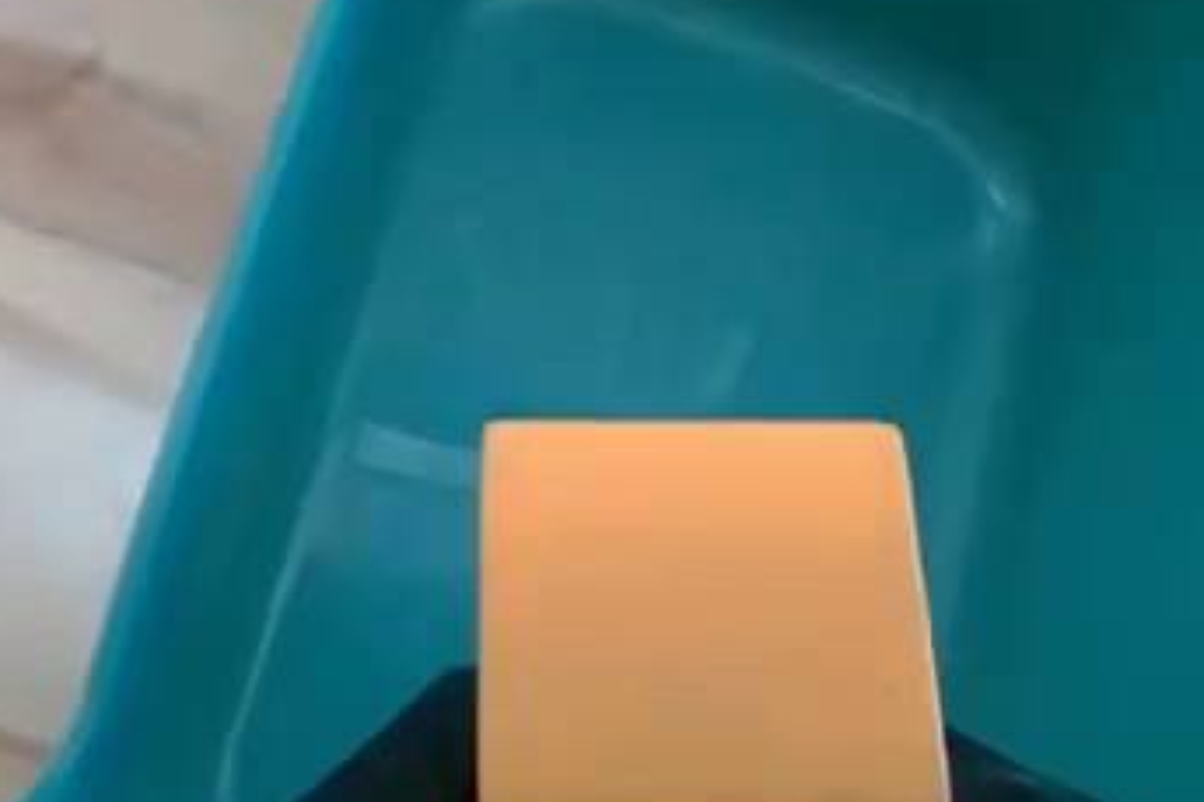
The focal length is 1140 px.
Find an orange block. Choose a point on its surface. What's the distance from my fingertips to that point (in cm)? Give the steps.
Where the fingertips would meet: pixel (668, 724), depth ≈ 10.9 cm
Orange block: pixel (705, 660), depth ≈ 7.9 cm
Forward = object depth − fingertip depth = 7.9 − 10.9 = -3.0 cm
Right of the fingertips ≈ 0.0 cm
Down from the fingertips ≈ -0.9 cm
Distance = √(forward² + right² + down²) = √((-3.0)² + 0.0² + (-0.9)²) = 3.1 cm
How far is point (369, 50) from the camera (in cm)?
17.2
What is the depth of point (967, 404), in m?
0.210
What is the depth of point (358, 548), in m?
0.188
